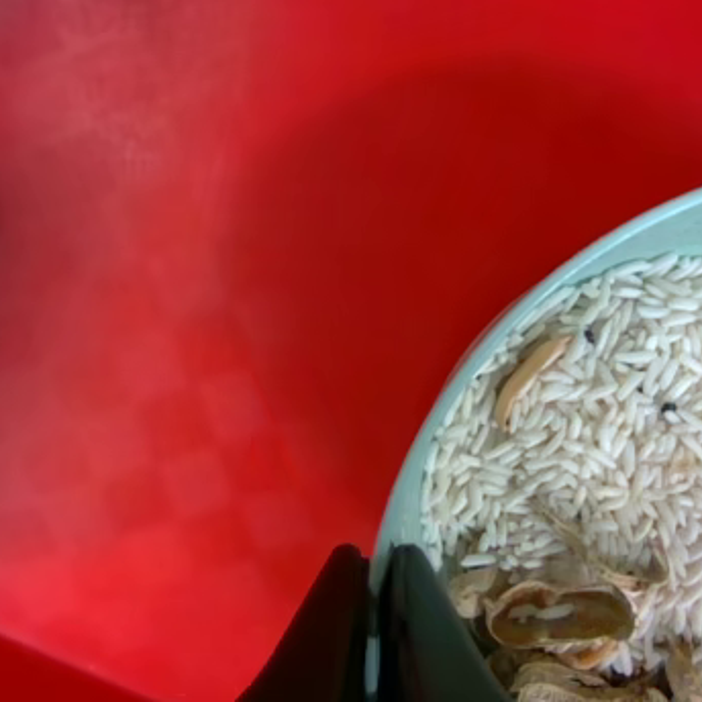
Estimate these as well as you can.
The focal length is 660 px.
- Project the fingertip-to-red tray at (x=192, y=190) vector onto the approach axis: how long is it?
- about 4.7 cm
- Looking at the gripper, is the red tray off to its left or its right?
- left
